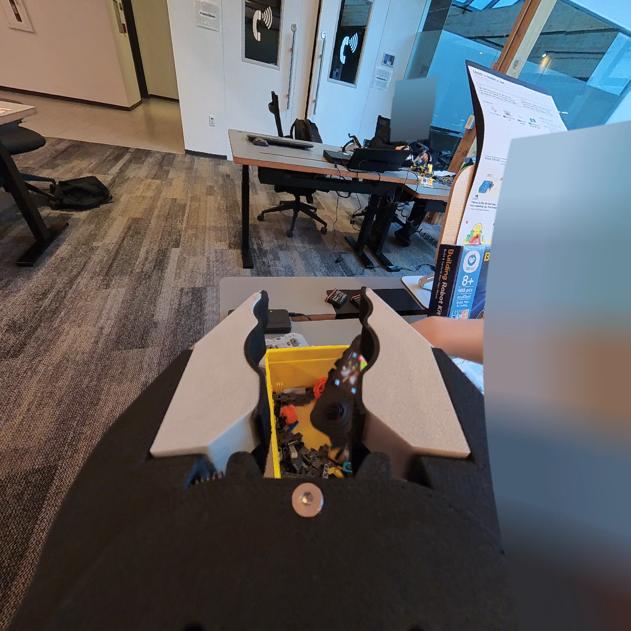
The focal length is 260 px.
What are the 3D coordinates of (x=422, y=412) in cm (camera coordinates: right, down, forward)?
(2.9, 2.6, 7.1)

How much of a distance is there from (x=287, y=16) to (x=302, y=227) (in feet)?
9.007

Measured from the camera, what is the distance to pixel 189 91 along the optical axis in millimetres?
3395

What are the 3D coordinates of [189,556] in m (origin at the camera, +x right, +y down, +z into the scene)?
(-0.021, 0.040, 0.043)

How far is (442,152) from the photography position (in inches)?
162.20

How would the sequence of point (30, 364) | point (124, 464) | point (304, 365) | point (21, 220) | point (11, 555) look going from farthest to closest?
point (21, 220), point (30, 364), point (11, 555), point (304, 365), point (124, 464)

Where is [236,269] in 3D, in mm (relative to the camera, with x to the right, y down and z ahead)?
(-579, -340, 1947)

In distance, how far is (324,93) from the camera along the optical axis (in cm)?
371.5

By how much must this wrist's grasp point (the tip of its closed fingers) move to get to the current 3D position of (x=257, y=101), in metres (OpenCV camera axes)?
(-0.797, -2.927, 3.490)

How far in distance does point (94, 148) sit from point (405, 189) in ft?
12.790

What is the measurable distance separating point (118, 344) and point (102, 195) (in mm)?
1777

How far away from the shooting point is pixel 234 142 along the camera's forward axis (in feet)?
5.373

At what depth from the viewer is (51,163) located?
273.7cm

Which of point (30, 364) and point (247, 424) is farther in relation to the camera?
point (30, 364)

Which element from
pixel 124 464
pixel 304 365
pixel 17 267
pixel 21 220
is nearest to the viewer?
pixel 124 464

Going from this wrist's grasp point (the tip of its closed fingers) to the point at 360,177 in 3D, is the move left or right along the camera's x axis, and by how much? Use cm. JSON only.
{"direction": "right", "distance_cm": 27.6}

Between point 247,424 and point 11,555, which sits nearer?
point 247,424

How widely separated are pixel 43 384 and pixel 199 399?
1.519m

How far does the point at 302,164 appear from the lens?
153.8 centimetres

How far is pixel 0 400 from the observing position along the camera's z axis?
1.022 meters

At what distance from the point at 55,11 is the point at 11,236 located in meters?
5.095

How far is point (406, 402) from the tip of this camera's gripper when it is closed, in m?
0.092

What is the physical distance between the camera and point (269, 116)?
3.789 metres

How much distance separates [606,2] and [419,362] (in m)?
6.459

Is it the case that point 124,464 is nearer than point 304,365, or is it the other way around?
point 124,464

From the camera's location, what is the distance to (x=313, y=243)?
2490 mm

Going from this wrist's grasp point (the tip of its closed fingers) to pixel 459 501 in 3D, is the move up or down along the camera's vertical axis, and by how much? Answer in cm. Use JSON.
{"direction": "down", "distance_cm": 5.2}
